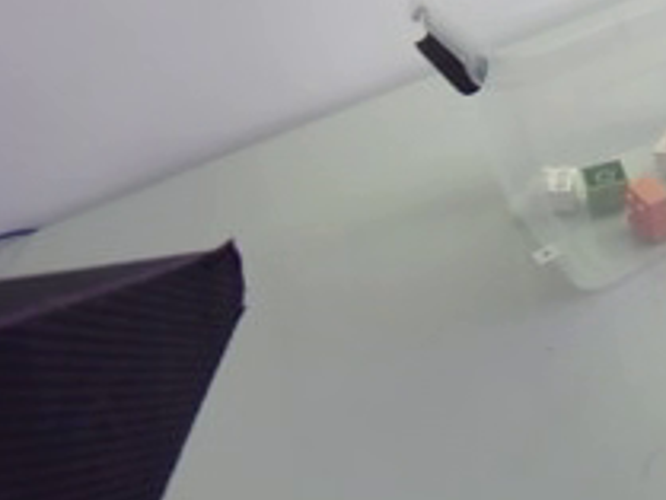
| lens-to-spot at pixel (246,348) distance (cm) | 52.0 |
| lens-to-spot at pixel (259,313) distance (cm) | 55.0 |
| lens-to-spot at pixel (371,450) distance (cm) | 40.7 |
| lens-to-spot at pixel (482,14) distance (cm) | 48.1 |
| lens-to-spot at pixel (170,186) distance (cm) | 79.1 |
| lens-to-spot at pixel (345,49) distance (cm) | 77.8 |
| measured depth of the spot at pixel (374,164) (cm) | 67.6 |
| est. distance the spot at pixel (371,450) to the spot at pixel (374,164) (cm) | 33.4 |
